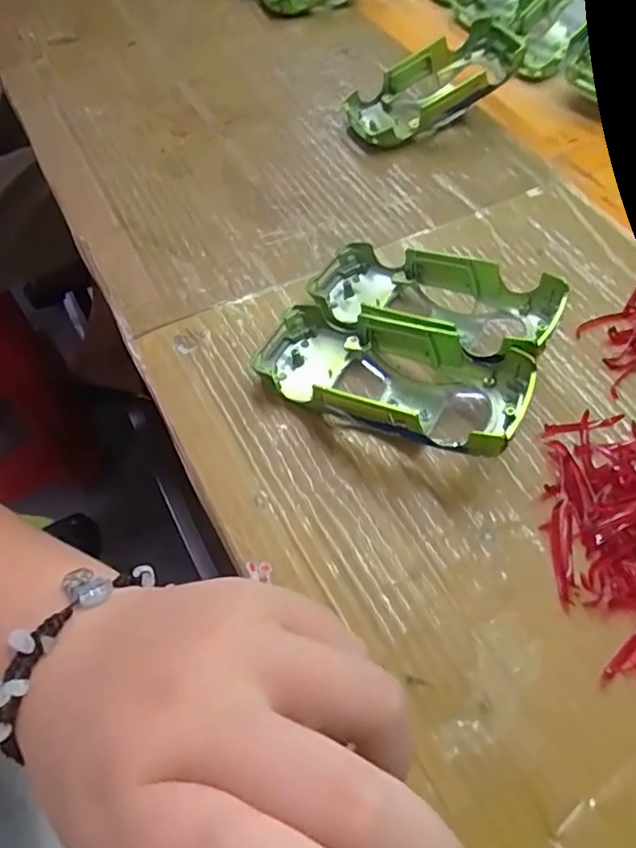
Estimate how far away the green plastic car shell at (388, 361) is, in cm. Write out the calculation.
Opposite edges: (272, 335), (528, 408)
Real size ≈ 13.0 cm
Size in pixels = √((528 - 272)² + (408 - 335)²) = 266 px
Focal length ≈ 580 px
Depth = focal length · real size / size in pixels = 580 · 13.0 / 266 = 28.3 cm
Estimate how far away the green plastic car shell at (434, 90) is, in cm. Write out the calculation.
Opposite edges: (355, 137), (513, 33)
Real size ≈ 14.2 cm
Size in pixels = √((513 - 355)² + (137 - 33)²) = 189 px
Depth = focal length · real size / size in pixels = 580 · 14.2 / 189 = 43.6 cm
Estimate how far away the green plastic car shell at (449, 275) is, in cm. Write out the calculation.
Opposite edges: (312, 278), (554, 330)
Real size ≈ 13.1 cm
Size in pixels = √((554 - 312)² + (330 - 278)²) = 248 px
Depth = focal length · real size / size in pixels = 580 · 13.1 / 248 = 30.6 cm
